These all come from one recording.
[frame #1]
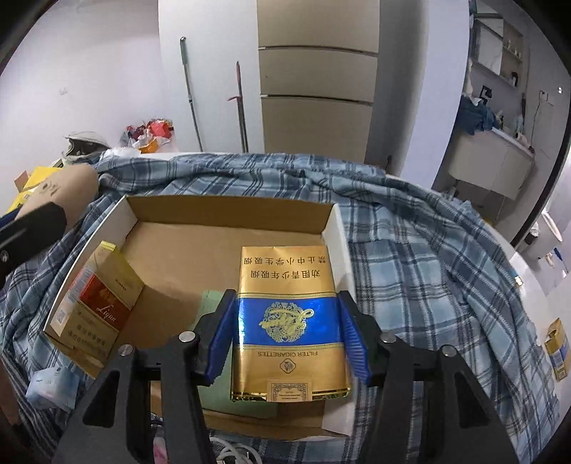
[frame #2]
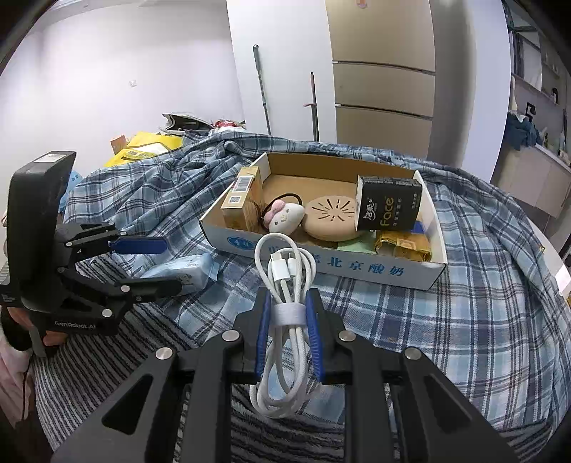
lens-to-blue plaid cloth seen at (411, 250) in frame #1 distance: 0.21 metres
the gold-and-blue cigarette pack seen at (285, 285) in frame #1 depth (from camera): 0.11 metres
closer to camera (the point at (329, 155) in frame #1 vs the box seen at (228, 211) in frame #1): The box seen at (228, 211) in frame #1
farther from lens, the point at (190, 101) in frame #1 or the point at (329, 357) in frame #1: The point at (190, 101) in frame #1
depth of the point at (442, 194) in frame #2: 0.28 metres
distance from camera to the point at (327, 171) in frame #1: 0.29 metres
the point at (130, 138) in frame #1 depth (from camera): 2.05 metres
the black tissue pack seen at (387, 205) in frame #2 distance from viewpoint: 0.18 metres
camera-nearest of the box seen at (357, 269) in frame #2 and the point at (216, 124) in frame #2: The box seen at (357, 269) in frame #2
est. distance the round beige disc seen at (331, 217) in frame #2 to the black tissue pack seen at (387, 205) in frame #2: 0.06 metres
